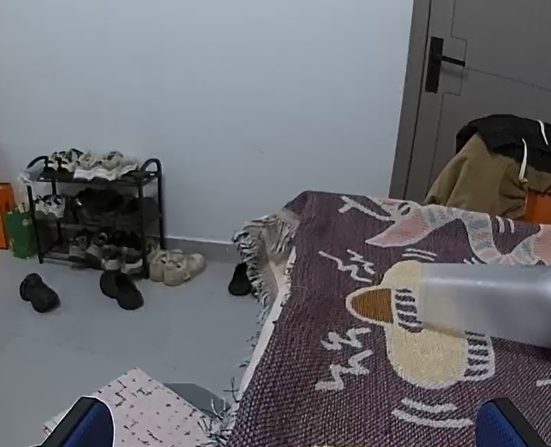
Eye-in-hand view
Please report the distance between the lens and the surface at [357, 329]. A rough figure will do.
37 centimeters
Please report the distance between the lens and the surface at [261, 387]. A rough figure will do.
25 centimeters
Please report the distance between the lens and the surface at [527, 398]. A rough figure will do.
28 centimeters
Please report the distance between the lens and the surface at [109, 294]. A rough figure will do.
170 centimeters
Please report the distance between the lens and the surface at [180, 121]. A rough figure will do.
185 centimeters
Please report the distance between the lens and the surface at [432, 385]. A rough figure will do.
30 centimeters
